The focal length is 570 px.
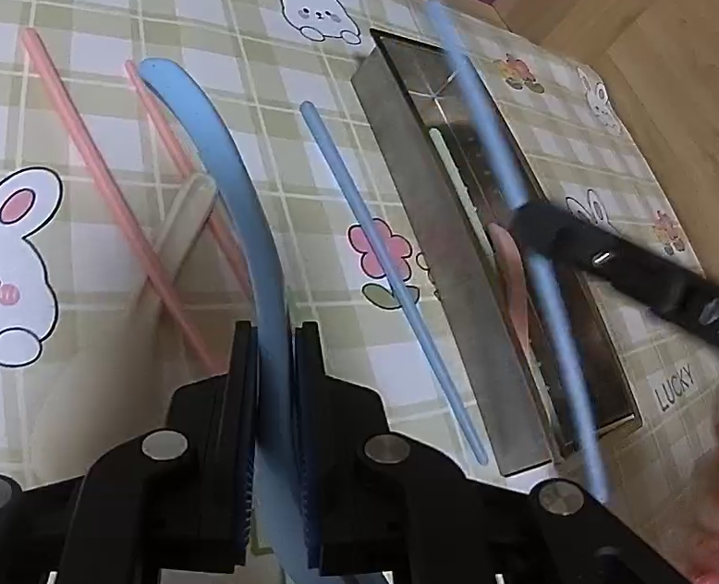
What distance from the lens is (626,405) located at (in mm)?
304

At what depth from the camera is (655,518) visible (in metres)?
0.341

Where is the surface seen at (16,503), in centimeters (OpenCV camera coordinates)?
(-4.5, 3.2, 6.5)

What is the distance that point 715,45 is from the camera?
1.806 ft

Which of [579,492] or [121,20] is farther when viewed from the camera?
[121,20]

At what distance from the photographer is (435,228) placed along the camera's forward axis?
12.16 inches

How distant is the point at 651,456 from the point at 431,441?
0.213 metres

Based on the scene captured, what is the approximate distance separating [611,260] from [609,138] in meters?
0.499

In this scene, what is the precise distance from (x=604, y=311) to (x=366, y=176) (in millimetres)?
221

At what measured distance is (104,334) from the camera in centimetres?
20.1

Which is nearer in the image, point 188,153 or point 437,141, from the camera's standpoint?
point 188,153

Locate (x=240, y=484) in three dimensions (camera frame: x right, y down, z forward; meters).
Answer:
(-0.016, 0.029, 0.079)

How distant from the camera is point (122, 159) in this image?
0.782ft

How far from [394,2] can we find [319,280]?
12.43 inches

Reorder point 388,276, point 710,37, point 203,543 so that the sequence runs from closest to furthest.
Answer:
point 203,543 → point 388,276 → point 710,37

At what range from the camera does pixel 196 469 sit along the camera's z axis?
0.080 m

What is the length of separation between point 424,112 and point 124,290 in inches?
10.23

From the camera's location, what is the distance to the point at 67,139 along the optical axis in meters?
0.224

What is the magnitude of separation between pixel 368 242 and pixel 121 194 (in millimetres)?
131

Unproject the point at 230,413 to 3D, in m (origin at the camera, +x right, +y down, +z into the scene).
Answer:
(-0.021, 0.021, 0.091)

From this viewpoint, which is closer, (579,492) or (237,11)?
(579,492)

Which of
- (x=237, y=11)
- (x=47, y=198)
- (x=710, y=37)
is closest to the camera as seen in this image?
(x=47, y=198)

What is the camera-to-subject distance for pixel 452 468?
0.080m
